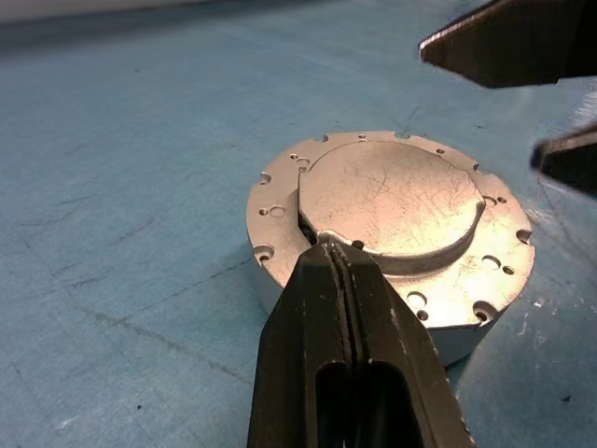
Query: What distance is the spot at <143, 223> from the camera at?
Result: 16.9 centimeters
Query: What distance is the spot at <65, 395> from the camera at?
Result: 11.0 centimeters
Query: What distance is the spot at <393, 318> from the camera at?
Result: 6.7 centimeters
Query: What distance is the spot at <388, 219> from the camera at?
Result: 11.4 centimeters
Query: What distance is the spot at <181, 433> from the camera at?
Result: 10.5 centimeters
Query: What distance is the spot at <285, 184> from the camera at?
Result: 13.8 centimeters
